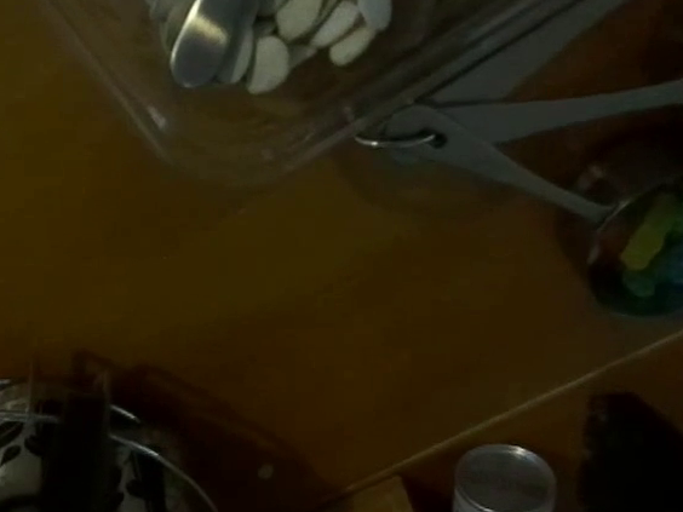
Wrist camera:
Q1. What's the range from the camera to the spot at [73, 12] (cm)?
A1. roughly 26.5 centimeters

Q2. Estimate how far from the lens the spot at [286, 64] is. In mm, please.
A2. roughly 237 millimeters

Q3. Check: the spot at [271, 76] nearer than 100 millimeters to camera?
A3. no

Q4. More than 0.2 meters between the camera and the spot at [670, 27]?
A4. yes

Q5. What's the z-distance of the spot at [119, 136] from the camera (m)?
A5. roughly 0.290 meters

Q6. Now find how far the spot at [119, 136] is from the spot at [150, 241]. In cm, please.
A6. roughly 4.2 centimeters

